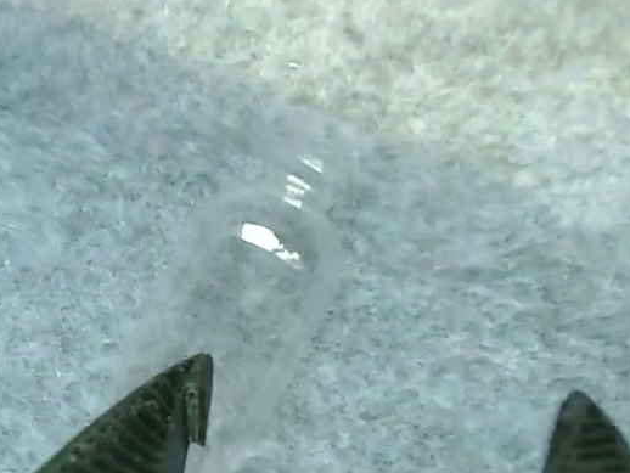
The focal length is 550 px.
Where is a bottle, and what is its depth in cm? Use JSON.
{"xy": [247, 303], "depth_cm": 16.1}
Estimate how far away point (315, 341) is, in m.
0.156
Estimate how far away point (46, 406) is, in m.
0.178
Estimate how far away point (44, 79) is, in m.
0.174
